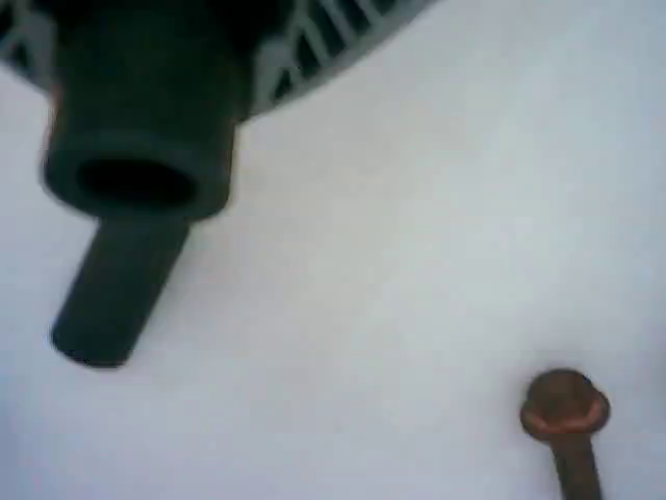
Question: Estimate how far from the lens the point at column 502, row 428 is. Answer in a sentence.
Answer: I'd estimate 21.4 cm.

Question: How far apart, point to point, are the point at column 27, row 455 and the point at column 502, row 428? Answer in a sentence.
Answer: My estimate is 21.3 cm.

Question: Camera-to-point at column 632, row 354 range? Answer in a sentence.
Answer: That's 22.8 cm.

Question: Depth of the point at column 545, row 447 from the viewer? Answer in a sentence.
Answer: That's 21.1 cm.

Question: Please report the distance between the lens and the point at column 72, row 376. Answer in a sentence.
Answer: It's roughly 22.6 cm from the lens.

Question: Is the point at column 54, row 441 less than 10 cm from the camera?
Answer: no

